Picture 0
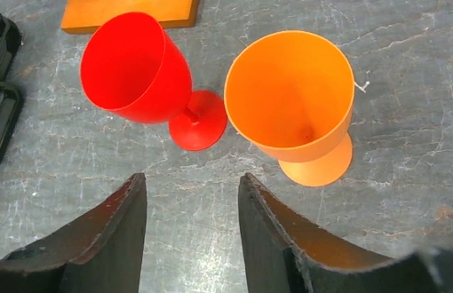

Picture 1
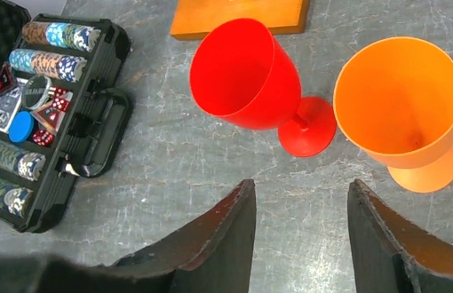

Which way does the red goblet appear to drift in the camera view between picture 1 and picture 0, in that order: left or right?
left

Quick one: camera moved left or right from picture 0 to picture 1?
left

